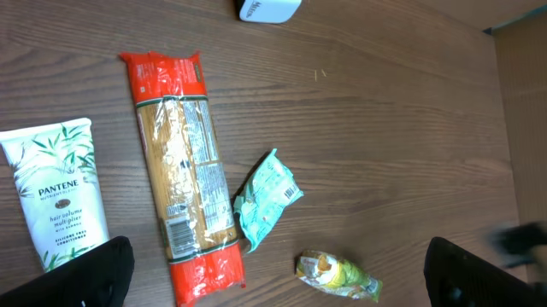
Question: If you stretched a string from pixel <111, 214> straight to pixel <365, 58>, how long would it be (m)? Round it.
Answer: 0.50 m

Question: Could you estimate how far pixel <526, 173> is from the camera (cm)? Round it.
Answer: 77 cm

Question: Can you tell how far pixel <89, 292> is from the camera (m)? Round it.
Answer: 0.08 m

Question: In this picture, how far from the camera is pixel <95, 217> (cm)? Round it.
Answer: 27 cm

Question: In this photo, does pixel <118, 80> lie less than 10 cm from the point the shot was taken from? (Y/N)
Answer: N

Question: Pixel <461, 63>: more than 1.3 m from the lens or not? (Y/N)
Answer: N

